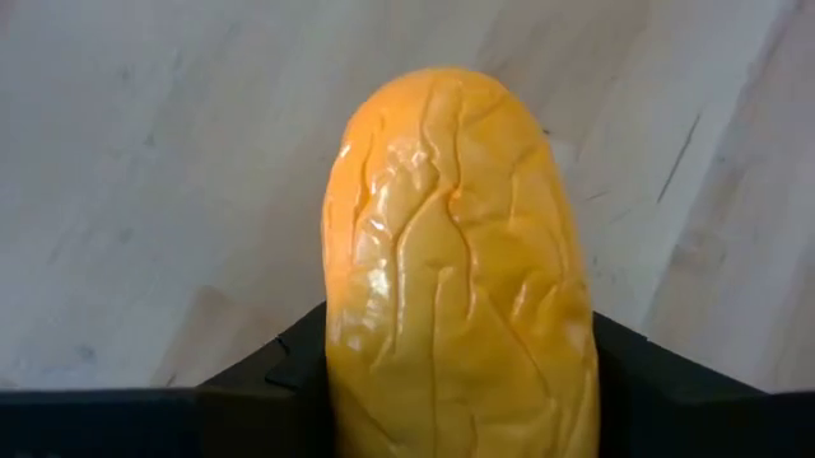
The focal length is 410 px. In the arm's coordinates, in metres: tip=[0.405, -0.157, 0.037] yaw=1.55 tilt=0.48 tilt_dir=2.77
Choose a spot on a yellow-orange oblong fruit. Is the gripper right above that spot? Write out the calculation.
Yellow-orange oblong fruit: at (462, 354)
Where the gripper would land: (449, 304)
Error right in the picture ≈ -0.010 m, after correcting for the viewing angle (in raw pixels, the point is right of the landing spot)
Error up in the picture ≈ -0.005 m
Picture right, in the arm's axes = (cos(yaw), sin(yaw)) = (cos(1.55), sin(1.55)) = (0.021, 1.000)
Picture up, in the arm's axes = (-sin(yaw), cos(yaw)) = (-1.000, 0.021)
Move = error right * picture right + error up * picture up = -0.010 * (0.021, 1.000) + (-0.005) * (-1.000, 0.021) = (0.005, -0.010) m
Goal = tip + move = (0.405, -0.157) + (0.005, -0.010) = (0.410, -0.167) m
Distance to move = sqrt(0.005^2 + (-0.010)^2) = 0.011 m
Lined up (within 0.02 m)? 0.011 < 0.02, so yes
